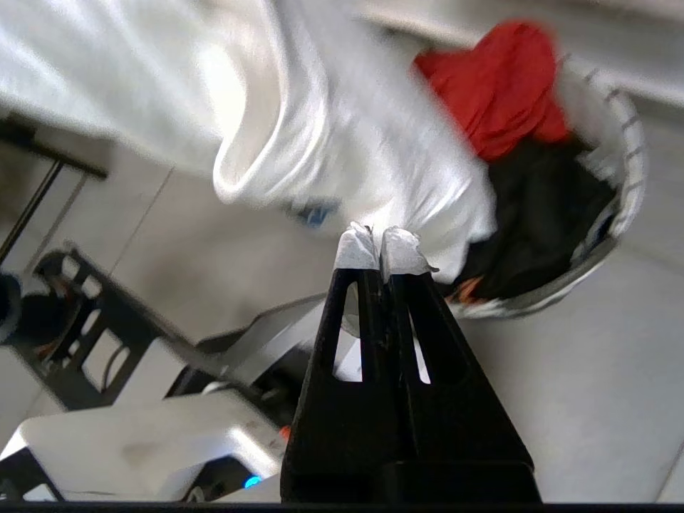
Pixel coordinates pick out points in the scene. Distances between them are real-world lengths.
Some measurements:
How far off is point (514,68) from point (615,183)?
0.181 meters
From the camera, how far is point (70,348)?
0.572 meters
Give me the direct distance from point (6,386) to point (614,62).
1.661 meters
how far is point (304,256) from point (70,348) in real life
0.529 meters
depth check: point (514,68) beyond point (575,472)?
no
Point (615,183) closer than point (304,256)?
yes
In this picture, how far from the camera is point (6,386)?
1.290 meters
